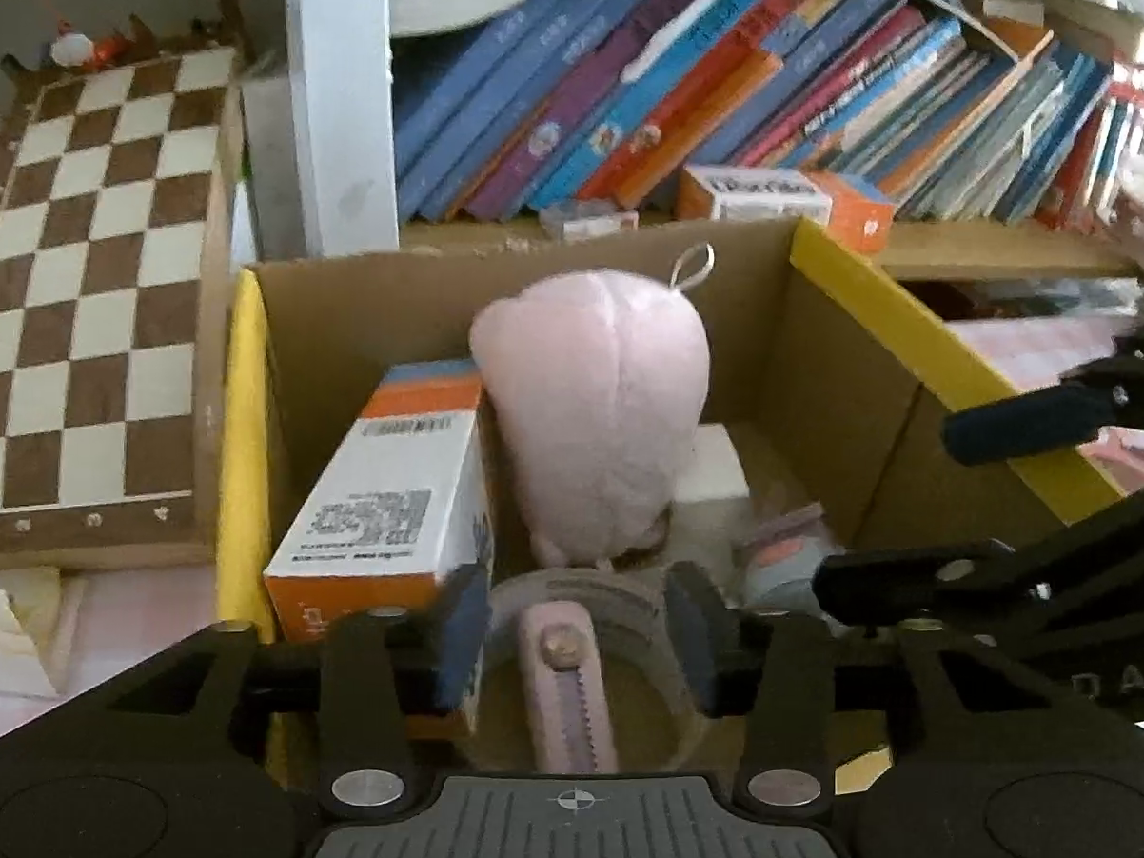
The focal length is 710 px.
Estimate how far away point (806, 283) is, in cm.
30.0
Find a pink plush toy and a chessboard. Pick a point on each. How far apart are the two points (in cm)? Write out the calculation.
Pink plush toy: pixel (595, 363), depth ~ 21.9 cm
Chessboard: pixel (77, 389), depth ~ 23.8 cm
Offset across the image ~ 21.1 cm
Depth offset = 23.8 - 21.9 = 1.9 cm
Total distance = sqrt(offset across the image**2 + depth offset**2) = sqrt(21.1**2 + 1.9**2) = 21.2 cm
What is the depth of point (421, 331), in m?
0.264
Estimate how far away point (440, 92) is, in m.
0.383
